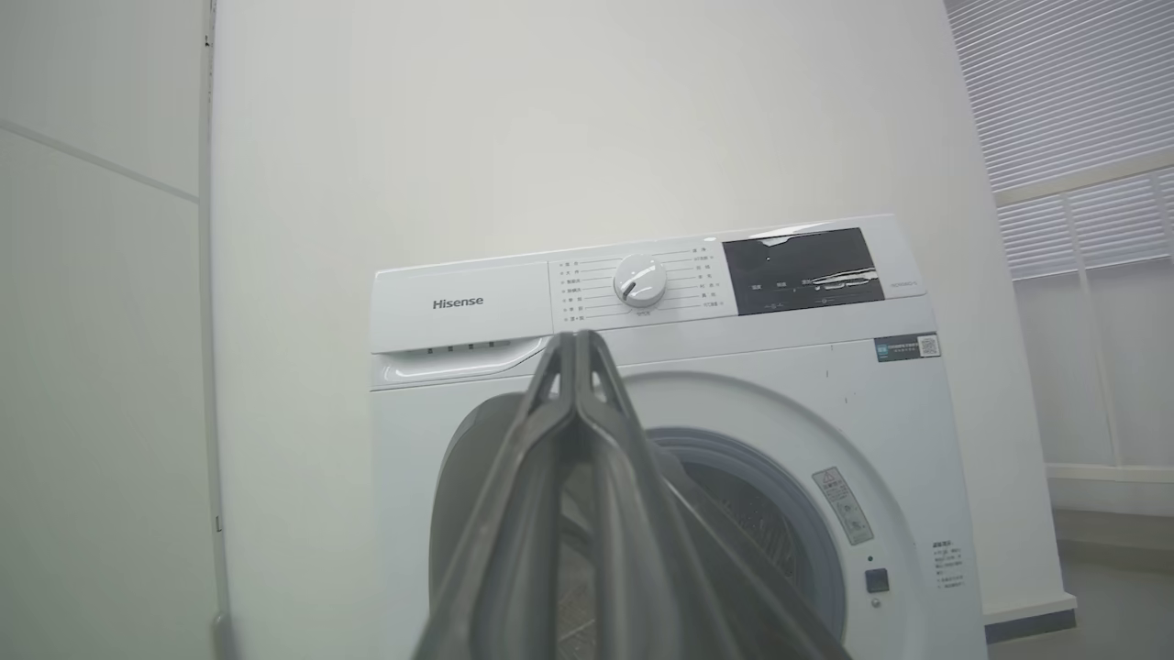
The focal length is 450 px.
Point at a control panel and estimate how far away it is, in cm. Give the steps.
Position in the image: (643, 283)
Edge pixels: (370, 326), (914, 264)
Span in the image = √((914 - 370)² + (326 - 264)²) = 548 px
Actual span ≈ 59.3 cm
Distance from the camera = focal length × actual span / span in the image = 450 × 59.3 / 548 = 48.7 cm
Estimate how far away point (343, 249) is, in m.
1.113
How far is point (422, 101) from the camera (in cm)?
114.6
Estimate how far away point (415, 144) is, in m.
1.133
